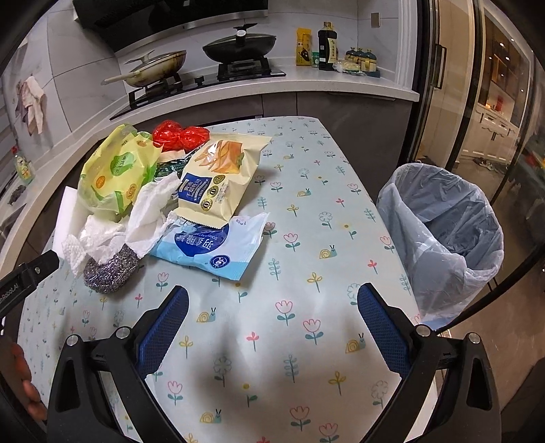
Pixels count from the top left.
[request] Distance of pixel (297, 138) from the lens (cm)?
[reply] 38.9 cm.
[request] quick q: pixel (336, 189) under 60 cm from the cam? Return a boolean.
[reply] true
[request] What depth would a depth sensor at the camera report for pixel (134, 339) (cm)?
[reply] About 6.2 cm from the camera.
